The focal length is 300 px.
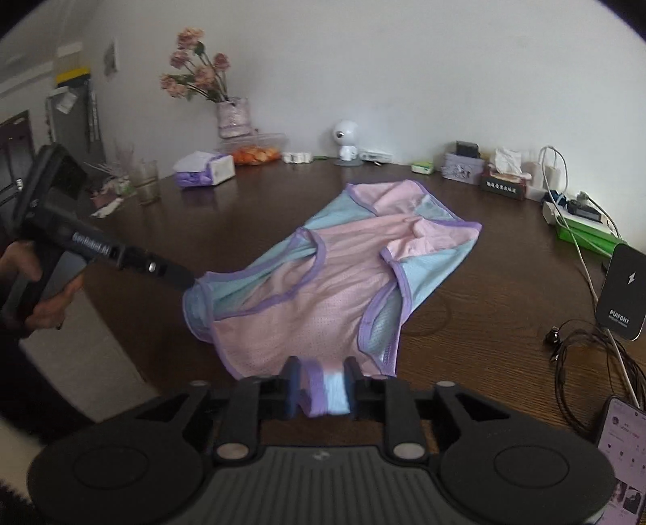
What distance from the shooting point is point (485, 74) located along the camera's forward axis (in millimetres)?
500

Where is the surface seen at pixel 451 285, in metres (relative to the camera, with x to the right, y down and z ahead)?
(0.142, -0.007, 0.305)

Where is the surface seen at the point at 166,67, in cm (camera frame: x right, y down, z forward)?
(-88.1, -128.4, 118.3)

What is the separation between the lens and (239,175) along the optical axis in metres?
0.80

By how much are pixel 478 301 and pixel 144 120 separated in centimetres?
223.8

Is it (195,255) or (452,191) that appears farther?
(452,191)

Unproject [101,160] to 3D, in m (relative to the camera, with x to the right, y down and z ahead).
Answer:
(-2.311, -1.392, 2.317)

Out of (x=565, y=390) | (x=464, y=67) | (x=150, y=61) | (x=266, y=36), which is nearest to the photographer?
(x=565, y=390)

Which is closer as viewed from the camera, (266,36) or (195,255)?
(195,255)

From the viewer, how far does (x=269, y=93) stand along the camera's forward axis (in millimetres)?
909

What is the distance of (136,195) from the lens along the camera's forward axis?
807mm

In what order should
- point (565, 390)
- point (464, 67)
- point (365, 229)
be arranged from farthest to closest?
point (464, 67) > point (365, 229) > point (565, 390)

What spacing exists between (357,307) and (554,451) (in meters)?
0.23

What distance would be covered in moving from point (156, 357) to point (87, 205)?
3.13 m

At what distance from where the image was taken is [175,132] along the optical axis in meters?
1.41

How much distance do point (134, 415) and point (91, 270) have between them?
498 millimetres

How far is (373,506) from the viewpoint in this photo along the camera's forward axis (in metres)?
0.04

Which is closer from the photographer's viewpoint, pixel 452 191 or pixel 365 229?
pixel 365 229

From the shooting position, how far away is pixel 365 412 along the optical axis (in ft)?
0.30

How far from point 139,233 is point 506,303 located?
62.3 centimetres

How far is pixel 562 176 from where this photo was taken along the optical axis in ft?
1.59

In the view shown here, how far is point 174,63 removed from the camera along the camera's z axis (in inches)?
30.23

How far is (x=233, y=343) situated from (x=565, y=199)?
0.66 meters
